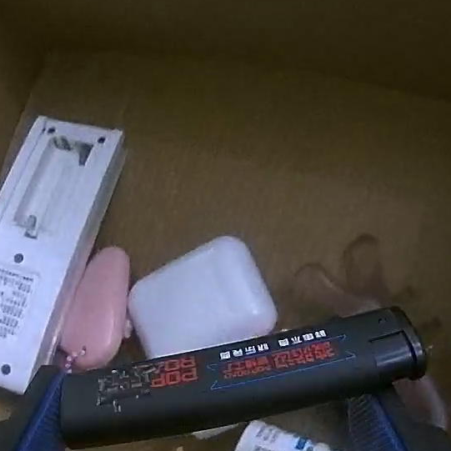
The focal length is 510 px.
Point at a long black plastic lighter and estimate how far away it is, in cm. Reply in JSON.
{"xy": [244, 365], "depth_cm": 10.7}
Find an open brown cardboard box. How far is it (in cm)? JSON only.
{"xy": [303, 19], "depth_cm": 17.7}
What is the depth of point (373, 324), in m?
0.111
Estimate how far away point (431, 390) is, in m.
0.164
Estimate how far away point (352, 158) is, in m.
0.203
